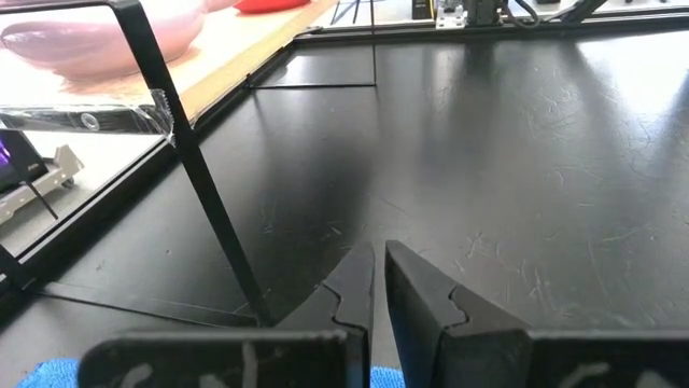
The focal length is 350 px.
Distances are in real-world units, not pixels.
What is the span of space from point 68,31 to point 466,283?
0.234m

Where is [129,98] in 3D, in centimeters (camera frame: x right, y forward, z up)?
(-8.0, 12.7, 3.6)

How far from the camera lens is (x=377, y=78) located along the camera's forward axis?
0.522m

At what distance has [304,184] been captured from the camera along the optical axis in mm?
331

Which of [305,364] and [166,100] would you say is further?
[166,100]

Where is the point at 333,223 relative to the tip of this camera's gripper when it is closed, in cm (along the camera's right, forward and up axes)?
(-2.2, 17.4, -0.2)

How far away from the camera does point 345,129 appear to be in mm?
405

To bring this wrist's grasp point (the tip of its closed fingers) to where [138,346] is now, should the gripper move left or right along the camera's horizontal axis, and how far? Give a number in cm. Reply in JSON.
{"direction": "left", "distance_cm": 3.1}

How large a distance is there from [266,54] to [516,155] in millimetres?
244

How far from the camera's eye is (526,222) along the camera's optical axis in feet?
0.844

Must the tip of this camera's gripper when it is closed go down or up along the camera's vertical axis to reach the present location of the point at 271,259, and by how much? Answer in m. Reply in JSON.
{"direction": "down", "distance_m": 0.027}

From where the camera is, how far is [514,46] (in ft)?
1.838

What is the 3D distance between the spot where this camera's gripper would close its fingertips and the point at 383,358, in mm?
108

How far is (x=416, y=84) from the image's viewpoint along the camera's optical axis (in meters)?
0.486

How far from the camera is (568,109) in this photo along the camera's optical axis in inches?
15.10

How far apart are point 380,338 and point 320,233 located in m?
0.101

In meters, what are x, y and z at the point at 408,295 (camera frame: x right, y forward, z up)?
(0.014, 0.077, -0.022)

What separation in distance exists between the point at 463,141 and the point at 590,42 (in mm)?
367

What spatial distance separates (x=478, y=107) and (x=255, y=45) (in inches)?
11.98

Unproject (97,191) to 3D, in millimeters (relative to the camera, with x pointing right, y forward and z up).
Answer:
(-244, 337, 6)

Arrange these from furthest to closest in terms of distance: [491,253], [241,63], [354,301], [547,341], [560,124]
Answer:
[560,124]
[491,253]
[241,63]
[354,301]
[547,341]

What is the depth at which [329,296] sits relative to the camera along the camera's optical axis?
0.225 feet

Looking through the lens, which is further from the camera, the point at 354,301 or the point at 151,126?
the point at 151,126

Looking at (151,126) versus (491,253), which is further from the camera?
(491,253)

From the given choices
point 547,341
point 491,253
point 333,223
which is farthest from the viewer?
point 333,223

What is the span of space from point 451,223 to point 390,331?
0.102m

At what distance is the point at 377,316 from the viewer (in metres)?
0.212
